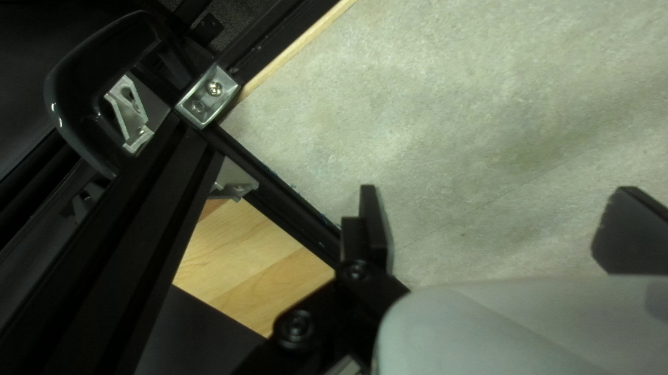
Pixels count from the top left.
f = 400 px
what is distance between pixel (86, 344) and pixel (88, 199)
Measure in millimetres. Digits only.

171

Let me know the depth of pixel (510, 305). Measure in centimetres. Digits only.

7.6

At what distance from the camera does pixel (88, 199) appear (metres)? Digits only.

0.267

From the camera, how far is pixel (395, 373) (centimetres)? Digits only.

6.8

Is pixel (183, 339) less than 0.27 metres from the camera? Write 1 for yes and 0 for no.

0

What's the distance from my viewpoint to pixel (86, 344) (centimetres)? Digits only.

12.6

